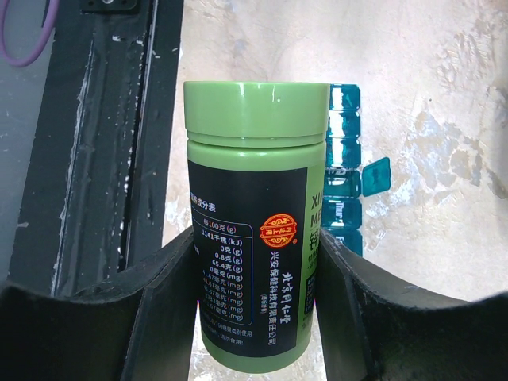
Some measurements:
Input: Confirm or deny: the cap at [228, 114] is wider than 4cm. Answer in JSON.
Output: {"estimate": false}
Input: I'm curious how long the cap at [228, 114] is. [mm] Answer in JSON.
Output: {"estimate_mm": 45}
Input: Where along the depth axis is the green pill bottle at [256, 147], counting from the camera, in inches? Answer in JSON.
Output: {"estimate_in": 3.6}
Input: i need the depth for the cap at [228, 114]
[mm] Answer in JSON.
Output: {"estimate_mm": 88}
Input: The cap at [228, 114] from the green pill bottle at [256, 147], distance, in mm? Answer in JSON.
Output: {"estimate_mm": 12}
